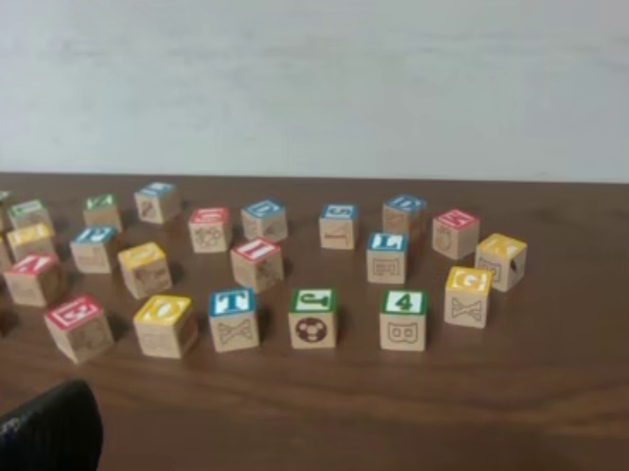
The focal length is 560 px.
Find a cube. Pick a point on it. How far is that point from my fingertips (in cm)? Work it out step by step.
Where the fingertips would meet: at (369, 429), depth ≈ 9.5 cm
Cube: at (500, 251), depth ≈ 43.1 cm
Ahead = object depth - fingertip depth = 43.1 - 9.5 = 33.6 cm
Right of the fingertips ≈ 10.1 cm
Down from the fingertips ≈ -1.4 cm
Straight-line distance = √(ahead² + right² + down²) = √(33.6² + 10.1² + (-1.4)²) = 35.1 cm
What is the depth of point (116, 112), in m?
0.637
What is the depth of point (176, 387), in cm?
35.4
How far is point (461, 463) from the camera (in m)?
0.299
